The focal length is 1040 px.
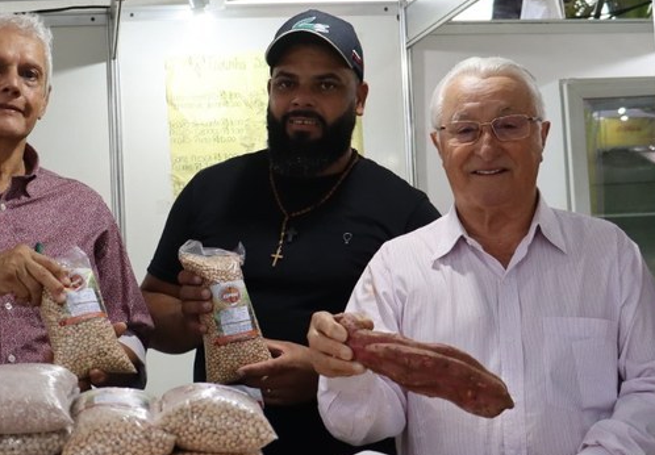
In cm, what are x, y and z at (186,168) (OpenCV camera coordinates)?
(-55, -23, 401)

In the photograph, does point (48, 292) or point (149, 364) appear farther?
point (149, 364)

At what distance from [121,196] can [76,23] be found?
0.70m

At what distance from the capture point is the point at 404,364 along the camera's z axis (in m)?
1.61

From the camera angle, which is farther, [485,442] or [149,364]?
[149,364]

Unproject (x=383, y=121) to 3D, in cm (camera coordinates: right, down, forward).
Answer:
(22, -43, 422)

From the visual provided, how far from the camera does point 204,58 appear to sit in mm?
4074

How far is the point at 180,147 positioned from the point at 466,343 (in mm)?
2311

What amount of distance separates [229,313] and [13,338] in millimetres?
456

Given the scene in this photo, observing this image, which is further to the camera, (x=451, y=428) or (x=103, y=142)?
(x=103, y=142)

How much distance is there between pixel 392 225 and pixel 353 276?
17 cm

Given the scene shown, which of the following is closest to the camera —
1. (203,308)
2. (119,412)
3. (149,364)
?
(119,412)

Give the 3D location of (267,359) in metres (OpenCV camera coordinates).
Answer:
(-0.13, 0.27, 2.16)

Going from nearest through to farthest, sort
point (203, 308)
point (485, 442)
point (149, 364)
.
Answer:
point (485, 442)
point (203, 308)
point (149, 364)

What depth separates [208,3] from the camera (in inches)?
159

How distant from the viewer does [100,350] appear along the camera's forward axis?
1.98 meters

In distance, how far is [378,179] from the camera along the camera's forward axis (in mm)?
2591

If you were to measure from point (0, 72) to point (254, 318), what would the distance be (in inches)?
30.2

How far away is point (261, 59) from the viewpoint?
4.10m

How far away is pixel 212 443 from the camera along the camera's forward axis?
130 centimetres

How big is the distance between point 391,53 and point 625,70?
0.99 m

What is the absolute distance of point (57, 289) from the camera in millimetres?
1877

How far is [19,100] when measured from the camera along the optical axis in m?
2.20
